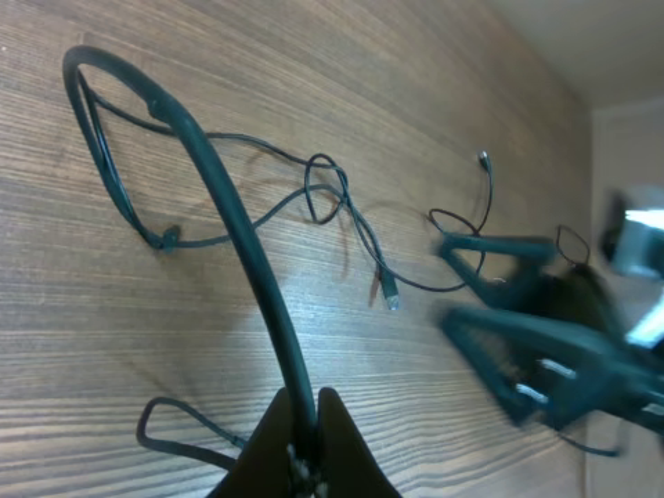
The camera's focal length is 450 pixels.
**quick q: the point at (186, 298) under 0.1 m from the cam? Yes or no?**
no

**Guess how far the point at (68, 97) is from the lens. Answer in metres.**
Approximately 0.259 m.

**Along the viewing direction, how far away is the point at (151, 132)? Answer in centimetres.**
29.4 cm.

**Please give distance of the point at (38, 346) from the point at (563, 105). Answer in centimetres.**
Best guess: 88.0 cm.

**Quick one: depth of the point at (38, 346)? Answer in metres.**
0.244 m or so.

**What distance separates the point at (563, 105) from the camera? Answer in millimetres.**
That's 825 mm.

